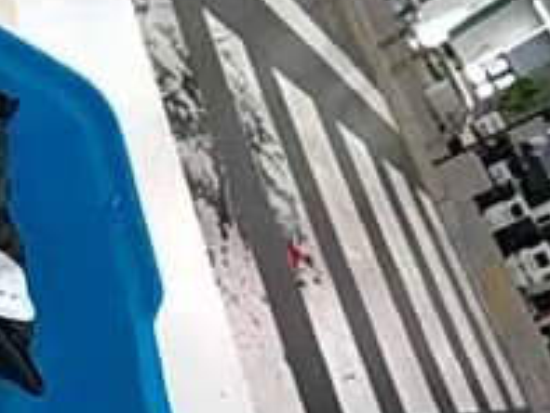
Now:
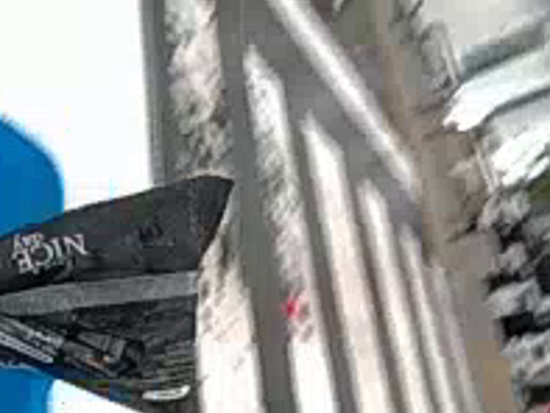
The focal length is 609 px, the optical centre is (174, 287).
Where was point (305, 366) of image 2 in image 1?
[320, 312]
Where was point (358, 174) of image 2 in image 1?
[334, 117]
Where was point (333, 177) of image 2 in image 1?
[310, 123]
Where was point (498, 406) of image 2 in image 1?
[509, 320]
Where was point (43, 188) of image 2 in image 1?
[100, 125]
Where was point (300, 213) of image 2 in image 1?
[286, 163]
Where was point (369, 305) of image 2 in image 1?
[368, 242]
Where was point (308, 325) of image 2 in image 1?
[315, 269]
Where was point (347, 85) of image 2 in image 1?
[307, 27]
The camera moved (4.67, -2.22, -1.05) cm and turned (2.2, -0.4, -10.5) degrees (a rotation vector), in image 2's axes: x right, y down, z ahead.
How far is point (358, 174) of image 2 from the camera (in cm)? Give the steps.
Match in image 1: (334, 117)
Lens distortion: small
With the camera's turn undone = (334, 117) rotated by (-2.2, 0.4, 10.5) degrees = (363, 174)
Parallax in x = 363 − 358 = 5 px, too small to triangulate
Depth by eye ≈ 445.6 cm
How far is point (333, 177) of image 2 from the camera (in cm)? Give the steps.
Match in image 1: (310, 123)
Lens distortion: small
With the camera's turn undone = (310, 123) rotated by (-2.2, 0.4, 10.5) degrees = (339, 175)
Parallax in x = 339 − 333 = 6 px, too small to triangulate
Depth by eye ≈ 385.8 cm
